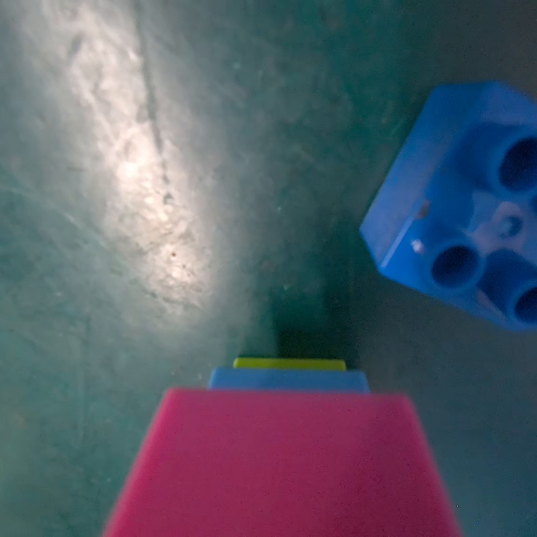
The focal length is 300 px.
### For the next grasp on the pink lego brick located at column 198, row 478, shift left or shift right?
left

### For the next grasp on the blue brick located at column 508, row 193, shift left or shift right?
right

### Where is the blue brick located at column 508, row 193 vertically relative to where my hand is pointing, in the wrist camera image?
8 cm up

